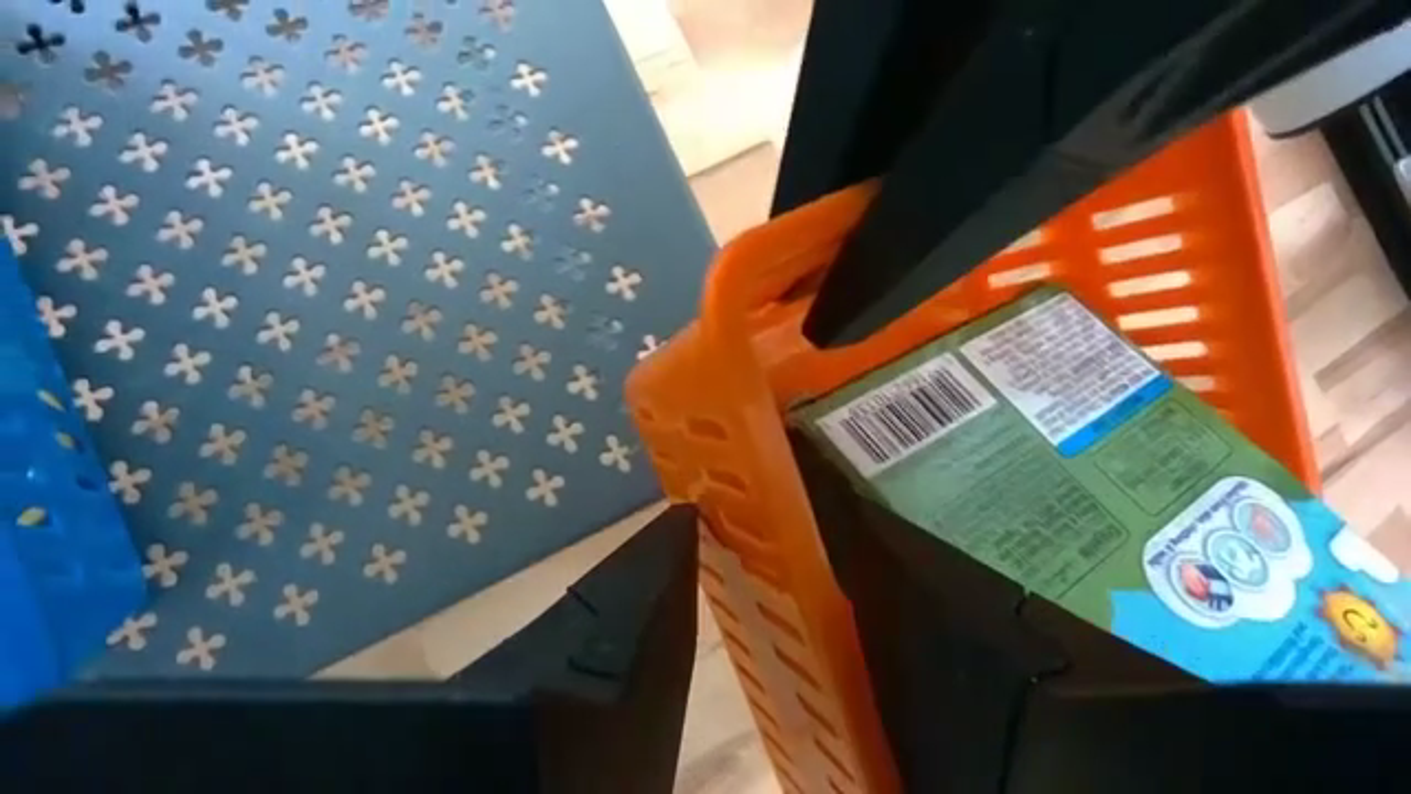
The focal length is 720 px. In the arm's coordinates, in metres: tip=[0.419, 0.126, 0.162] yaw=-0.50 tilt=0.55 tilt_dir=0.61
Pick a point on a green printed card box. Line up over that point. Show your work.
Green printed card box: at (1059, 497)
Going straight down, the gripper lands at: (777, 528)
Gap right in the image: about 0.041 m
Gap up in the image: about 0.004 m
Image right, in the arm's axes = (cos(yaw), sin(yaw)) = (cos(-0.50), sin(-0.50)) = (0.878, -0.479)
Image up, in the arm's axes = (-sin(yaw), cos(yaw)) = (0.479, 0.878)
Move = gap right * image right + gap up * image up = 0.041 * (0.878, -0.479) + 0.004 * (0.479, 0.878) = (0.038, -0.016) m
Target = tip + move = (0.419, 0.126) + (0.038, -0.016) = (0.457, 0.110) m
Length of the move = sqrt(0.038^2 + (-0.016)^2) = 0.041 m
Lined up to begin with (within 0.02 m)? 0.041 >= 0.02, so no
